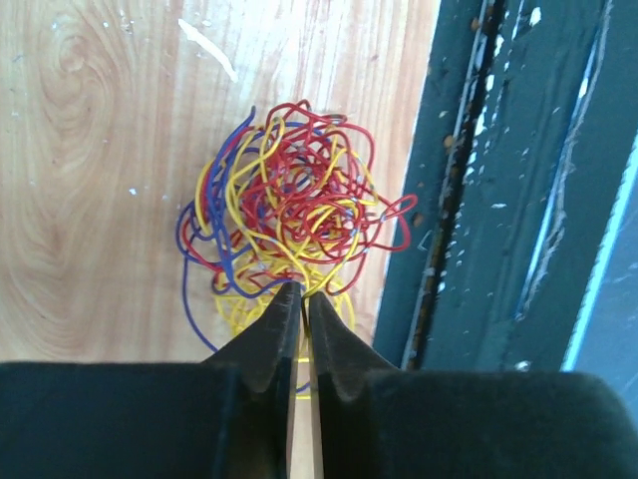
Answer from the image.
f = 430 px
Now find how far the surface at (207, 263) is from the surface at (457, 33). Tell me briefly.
Estimated: 18.1 centimetres.
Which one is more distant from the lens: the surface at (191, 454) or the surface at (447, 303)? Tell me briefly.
That would be the surface at (447, 303).
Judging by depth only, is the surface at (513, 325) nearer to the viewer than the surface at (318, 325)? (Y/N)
N
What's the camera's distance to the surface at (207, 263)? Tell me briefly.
Roughly 21.4 centimetres from the viewpoint.
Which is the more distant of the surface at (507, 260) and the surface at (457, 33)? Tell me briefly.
The surface at (507, 260) is further.
